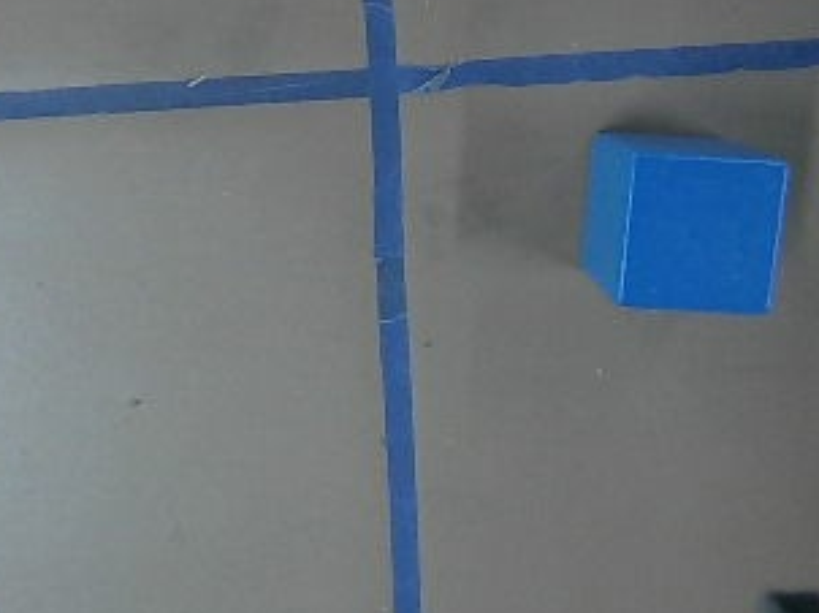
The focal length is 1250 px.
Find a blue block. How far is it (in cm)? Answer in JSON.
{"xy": [684, 212], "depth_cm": 38.3}
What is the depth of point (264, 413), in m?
0.448
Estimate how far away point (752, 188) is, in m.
0.381
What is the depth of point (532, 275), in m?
0.438
